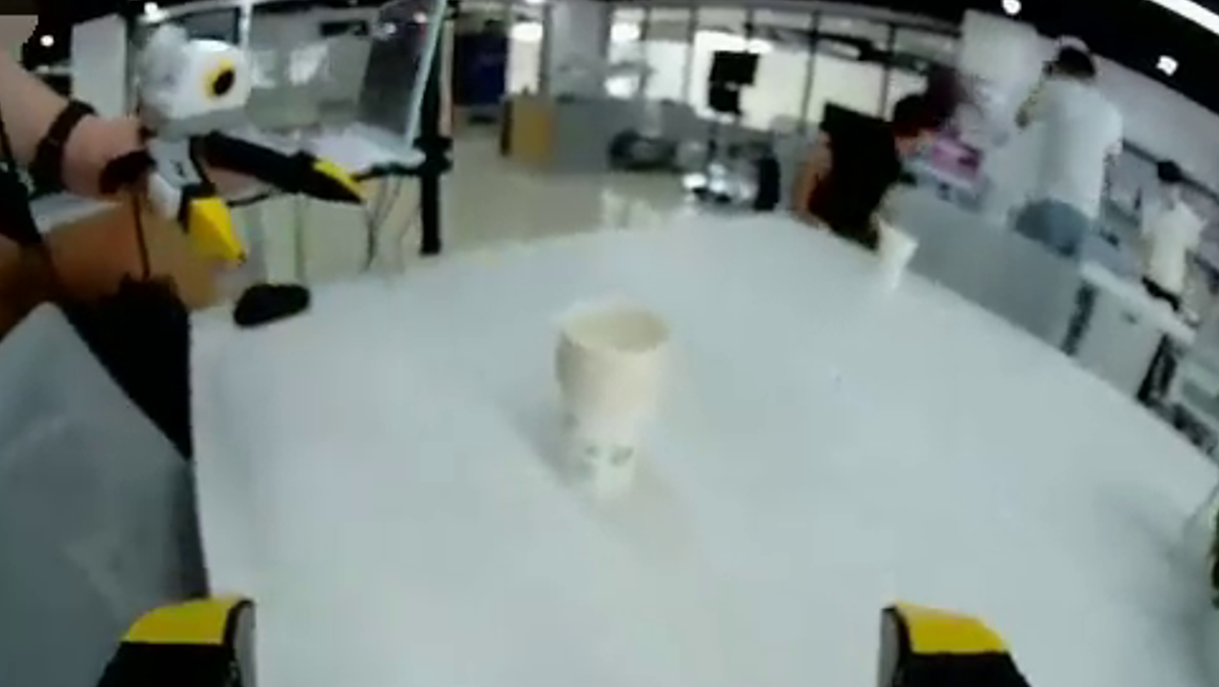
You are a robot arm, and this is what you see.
<question>Consider the monitor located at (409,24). Is the cup to its right or its left in the image? Format: JSON</question>
<answer>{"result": "right"}</answer>
<question>Estimate the width of the cup: is it below 0.03 m? Format: JSON</question>
<answer>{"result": false}</answer>
<question>Is the monitor supposed to come closer to the camera or go farther from the camera to get to the cup? Format: JSON</question>
<answer>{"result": "closer"}</answer>
<question>On screen, must the monitor move down or up to reach the cup? Format: JSON</question>
<answer>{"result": "down"}</answer>
